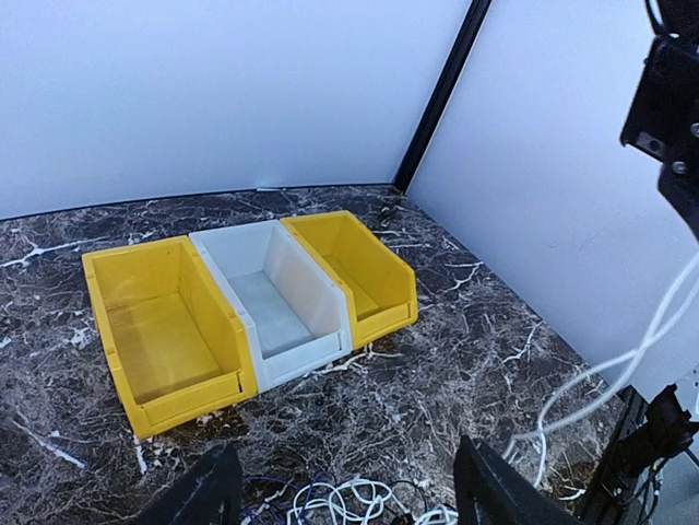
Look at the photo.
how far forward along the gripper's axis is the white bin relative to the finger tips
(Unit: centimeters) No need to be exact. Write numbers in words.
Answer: thirty-one centimetres
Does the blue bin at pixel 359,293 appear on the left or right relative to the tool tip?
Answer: not in this picture
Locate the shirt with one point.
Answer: shirt not found
